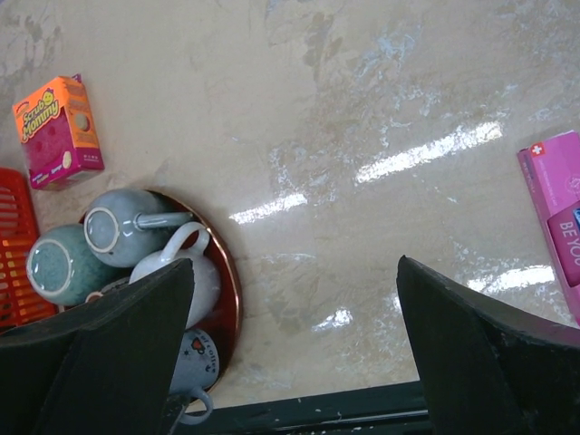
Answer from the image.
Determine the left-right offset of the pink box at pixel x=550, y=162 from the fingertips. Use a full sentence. Compared with the fingertips, the pink box at pixel x=550, y=162 sits off to the side by 214 millimeters right.
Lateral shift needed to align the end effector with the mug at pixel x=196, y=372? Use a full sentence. Seen from the wrist camera, the mug at pixel x=196, y=372 is offset from the fingertips by 111 millimeters left.
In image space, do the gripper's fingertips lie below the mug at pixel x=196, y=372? No.
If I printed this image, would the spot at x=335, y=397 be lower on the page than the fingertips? Yes.
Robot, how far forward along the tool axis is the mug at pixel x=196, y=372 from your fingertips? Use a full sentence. The approach depth from the fingertips to the mug at pixel x=196, y=372 is about 42 millimeters.
